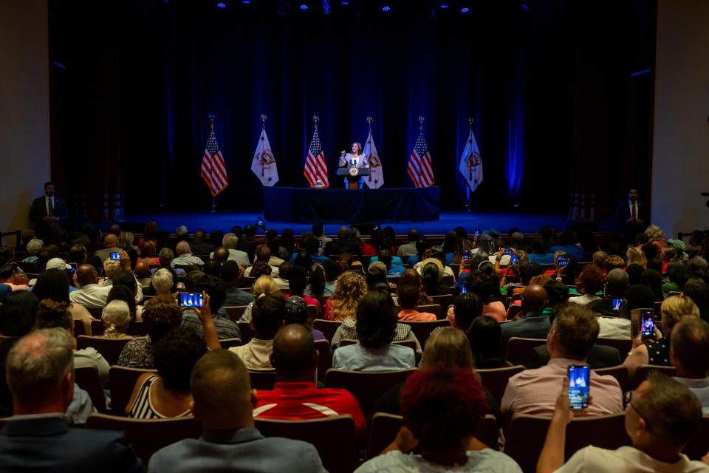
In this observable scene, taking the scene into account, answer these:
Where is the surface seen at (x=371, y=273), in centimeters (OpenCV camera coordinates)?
(13, 28, 593)

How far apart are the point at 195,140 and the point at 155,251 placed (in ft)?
33.9

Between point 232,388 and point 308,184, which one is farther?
point 308,184

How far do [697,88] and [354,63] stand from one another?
869 centimetres

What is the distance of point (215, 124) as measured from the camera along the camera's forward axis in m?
18.4

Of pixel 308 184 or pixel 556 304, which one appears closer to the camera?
pixel 556 304

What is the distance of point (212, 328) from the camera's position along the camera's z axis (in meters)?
4.12

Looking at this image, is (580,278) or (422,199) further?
(422,199)

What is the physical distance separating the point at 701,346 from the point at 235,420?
6.08ft

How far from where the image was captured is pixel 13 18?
1205 centimetres

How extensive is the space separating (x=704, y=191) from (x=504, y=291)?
6771 mm

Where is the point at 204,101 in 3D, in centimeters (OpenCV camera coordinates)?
(-352, -316, 1831)

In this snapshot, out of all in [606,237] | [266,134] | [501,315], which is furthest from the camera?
[266,134]

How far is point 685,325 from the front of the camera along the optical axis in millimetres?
3041

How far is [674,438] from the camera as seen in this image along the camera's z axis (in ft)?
6.91

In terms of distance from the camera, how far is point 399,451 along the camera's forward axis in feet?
7.04

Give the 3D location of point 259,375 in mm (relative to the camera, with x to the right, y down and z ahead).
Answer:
(-434, 637, 3578)

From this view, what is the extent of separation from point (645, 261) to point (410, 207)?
8070 mm

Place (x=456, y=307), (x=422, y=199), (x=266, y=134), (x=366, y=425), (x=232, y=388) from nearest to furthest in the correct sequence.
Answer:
(x=232, y=388) → (x=366, y=425) → (x=456, y=307) → (x=422, y=199) → (x=266, y=134)

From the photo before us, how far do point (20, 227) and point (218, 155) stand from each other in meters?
5.74

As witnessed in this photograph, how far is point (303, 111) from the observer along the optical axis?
62.0 feet

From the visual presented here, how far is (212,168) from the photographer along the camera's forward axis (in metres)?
17.3

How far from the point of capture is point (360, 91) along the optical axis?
1898cm
